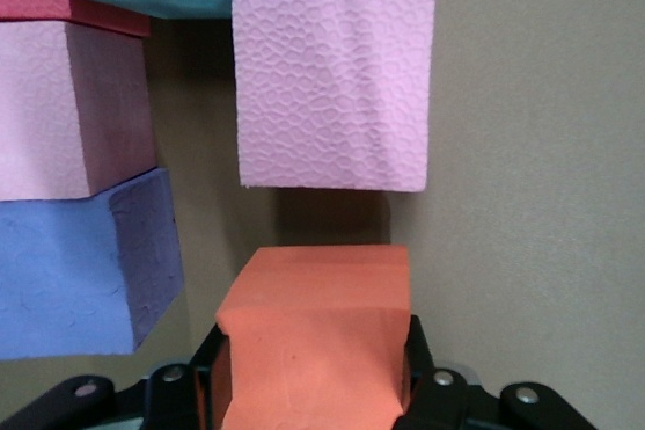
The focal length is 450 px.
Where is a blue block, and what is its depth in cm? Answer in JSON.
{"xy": [79, 275], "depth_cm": 16.2}
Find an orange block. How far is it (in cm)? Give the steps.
Position in the image: (315, 318)
Edges: (231, 350), (403, 350)
Size in the image = 403 − 231 = 172 px
Physical size ≈ 5.3 cm
Depth = focal length × physical size ÷ size in the image = 450 × 5.3 ÷ 172 = 13.9 cm
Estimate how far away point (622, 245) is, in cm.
19.2
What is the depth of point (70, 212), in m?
0.156
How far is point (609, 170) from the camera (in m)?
0.187
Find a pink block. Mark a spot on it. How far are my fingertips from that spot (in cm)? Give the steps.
Where the fingertips would meet: at (320, 350), depth ≈ 16.4 cm
Pink block: at (334, 59), depth ≈ 13.1 cm
Ahead = object depth − fingertip depth = 13.1 − 16.4 = -3.3 cm
Right of the fingertips ≈ 0.6 cm
Down from the fingertips ≈ -9.8 cm
Total distance = √(ahead² + right² + down²) = √((-3.3)² + 0.6² + (-9.8)²) = 10.4 cm
